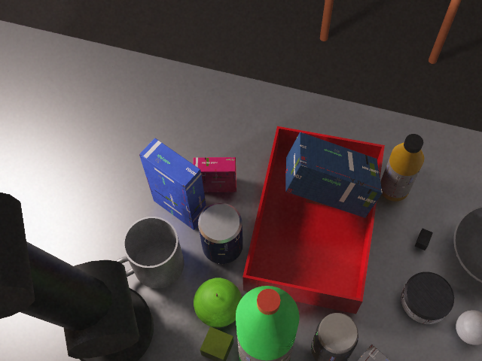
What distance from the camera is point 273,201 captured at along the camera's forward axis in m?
1.252

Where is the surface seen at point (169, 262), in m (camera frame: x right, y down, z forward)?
(-0.117, 0.135, 1.100)

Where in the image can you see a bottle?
(266, 325)

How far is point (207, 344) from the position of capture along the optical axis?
3.594 feet

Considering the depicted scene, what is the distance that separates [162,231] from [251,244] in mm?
162

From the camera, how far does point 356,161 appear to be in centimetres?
116.1

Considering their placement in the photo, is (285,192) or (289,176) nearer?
(289,176)

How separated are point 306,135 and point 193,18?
1.357 m

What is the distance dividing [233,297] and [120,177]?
348mm

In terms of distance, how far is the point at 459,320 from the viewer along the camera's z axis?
1112mm

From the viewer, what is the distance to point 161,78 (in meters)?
1.386

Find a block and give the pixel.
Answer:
[423, 239]

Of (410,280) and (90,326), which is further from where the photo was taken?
(410,280)

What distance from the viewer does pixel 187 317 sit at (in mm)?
1159

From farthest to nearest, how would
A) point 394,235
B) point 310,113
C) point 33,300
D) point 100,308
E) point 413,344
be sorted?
1. point 310,113
2. point 394,235
3. point 413,344
4. point 100,308
5. point 33,300

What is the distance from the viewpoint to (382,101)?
2.219 metres

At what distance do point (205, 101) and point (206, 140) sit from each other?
90 mm

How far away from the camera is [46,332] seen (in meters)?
1.151

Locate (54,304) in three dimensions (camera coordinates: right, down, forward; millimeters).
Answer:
(-241, 161, 865)
